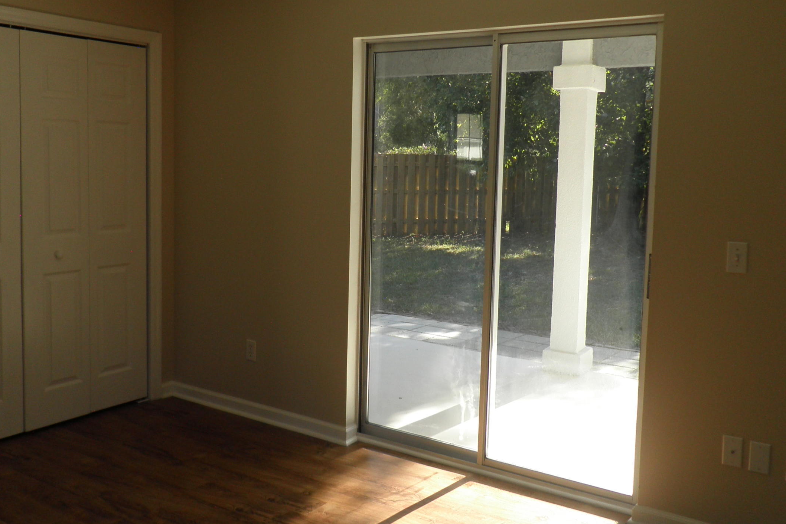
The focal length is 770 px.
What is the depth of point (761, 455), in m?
2.887
